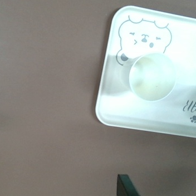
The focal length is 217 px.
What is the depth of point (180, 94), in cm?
42.5
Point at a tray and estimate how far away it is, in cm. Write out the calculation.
Pixel: (110, 108)
Endpoints: (167, 133), (183, 17)
Size in the image = √((183 - 167)² + (133 - 17)²) = 117 px
Real size ≈ 22.4 cm
Depth = focal length · real size / size in the image = 217 · 22.4 / 117 = 41.5 cm
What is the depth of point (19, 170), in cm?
43.3
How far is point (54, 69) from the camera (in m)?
0.402
